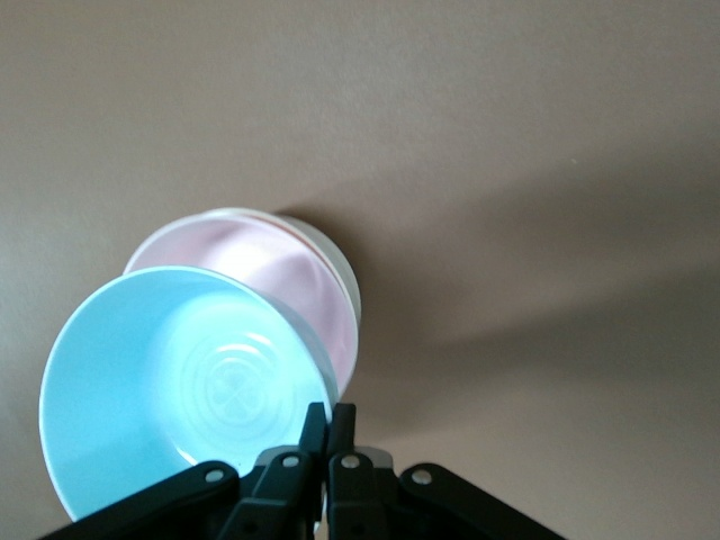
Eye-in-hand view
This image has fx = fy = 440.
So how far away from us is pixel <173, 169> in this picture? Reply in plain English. The depth of pixel <173, 169> is 26.0 cm.
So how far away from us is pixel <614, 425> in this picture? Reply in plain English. The depth of pixel <614, 425> is 22.8 cm.
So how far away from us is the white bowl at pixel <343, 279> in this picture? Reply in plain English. The depth of the white bowl at pixel <343, 279> is 22.9 cm.
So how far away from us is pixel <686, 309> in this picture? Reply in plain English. The depth of pixel <686, 309> is 20.4 cm.
